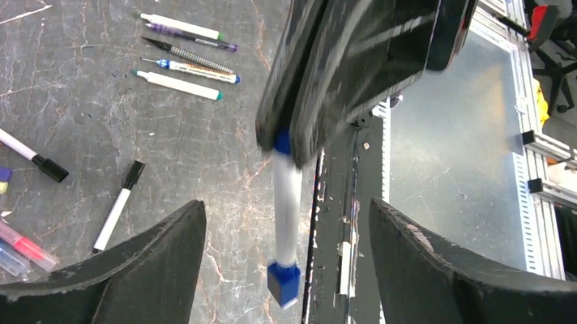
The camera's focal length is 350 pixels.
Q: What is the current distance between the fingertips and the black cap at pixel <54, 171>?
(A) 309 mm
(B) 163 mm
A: A
